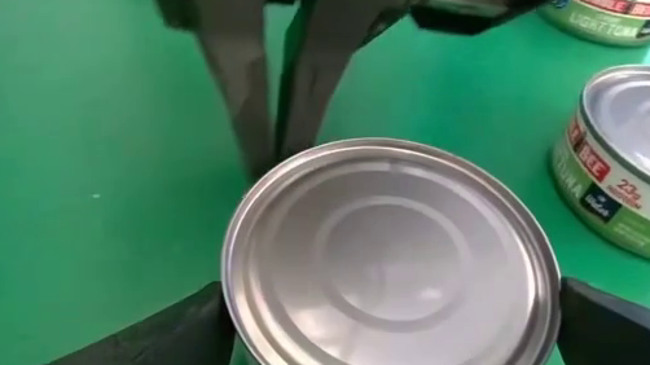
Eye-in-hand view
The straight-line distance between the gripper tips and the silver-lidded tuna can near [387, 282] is 11 mm.
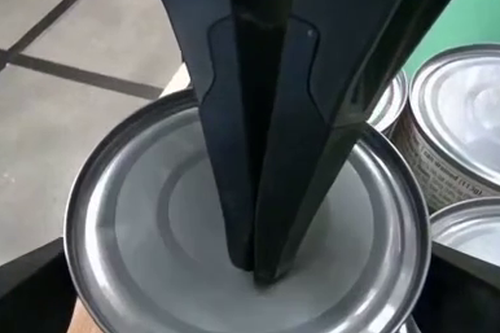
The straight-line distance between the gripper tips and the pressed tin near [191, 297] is 25 mm.
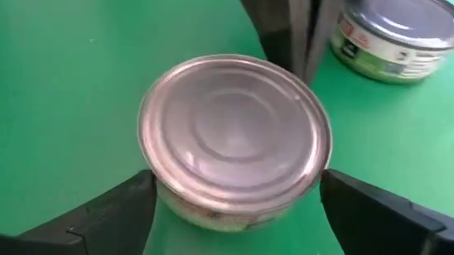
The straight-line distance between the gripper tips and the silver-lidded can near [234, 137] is 18 mm.
